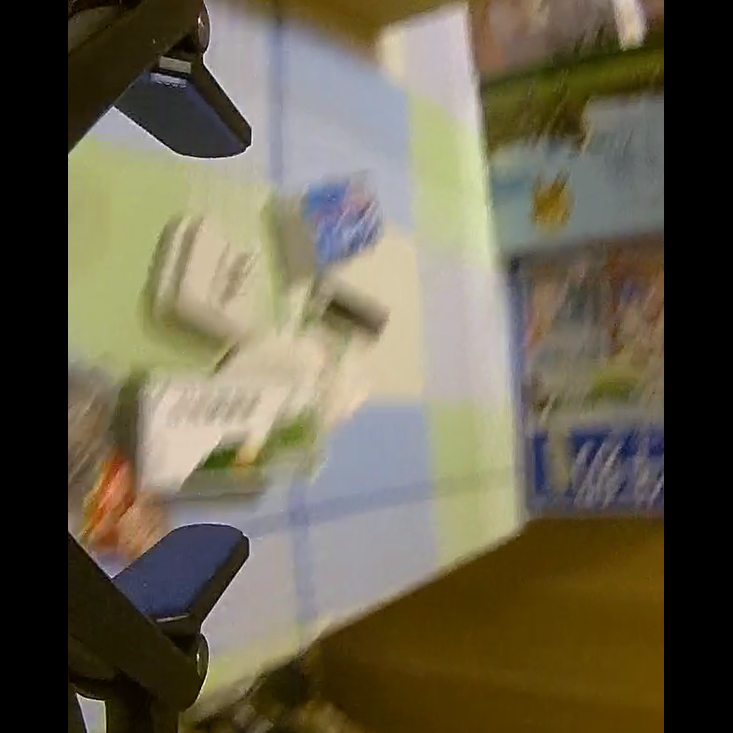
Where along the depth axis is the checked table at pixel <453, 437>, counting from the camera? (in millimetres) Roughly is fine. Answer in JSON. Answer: {"value_mm": 639}
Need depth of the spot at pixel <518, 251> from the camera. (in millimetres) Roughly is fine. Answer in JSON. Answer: {"value_mm": 730}
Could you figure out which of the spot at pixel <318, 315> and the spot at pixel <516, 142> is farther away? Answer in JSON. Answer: {"value": "spot at pixel <516, 142>"}
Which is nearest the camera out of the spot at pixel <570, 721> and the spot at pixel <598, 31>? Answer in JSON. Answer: {"value": "spot at pixel <598, 31>"}
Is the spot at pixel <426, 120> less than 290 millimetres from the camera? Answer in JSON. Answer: {"value": false}
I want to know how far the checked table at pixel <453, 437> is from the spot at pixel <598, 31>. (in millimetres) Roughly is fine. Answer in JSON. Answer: {"value_mm": 451}
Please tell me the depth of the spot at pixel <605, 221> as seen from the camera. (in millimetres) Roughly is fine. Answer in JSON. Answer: {"value_mm": 668}
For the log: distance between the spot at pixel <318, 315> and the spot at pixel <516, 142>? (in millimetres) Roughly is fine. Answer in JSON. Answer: {"value_mm": 365}
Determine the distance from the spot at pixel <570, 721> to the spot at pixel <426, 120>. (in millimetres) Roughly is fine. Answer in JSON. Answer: {"value_mm": 777}
